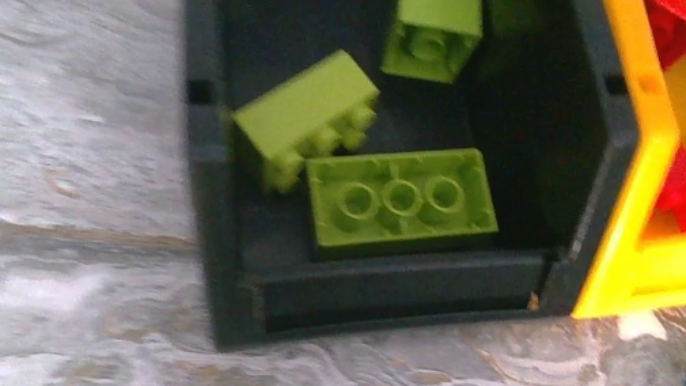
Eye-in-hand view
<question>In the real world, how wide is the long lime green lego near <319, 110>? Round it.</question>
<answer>0.03 meters.</answer>
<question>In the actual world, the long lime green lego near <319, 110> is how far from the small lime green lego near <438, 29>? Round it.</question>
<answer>0.06 meters.</answer>
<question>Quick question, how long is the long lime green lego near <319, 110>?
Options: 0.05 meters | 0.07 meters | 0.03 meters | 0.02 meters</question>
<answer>0.05 meters</answer>
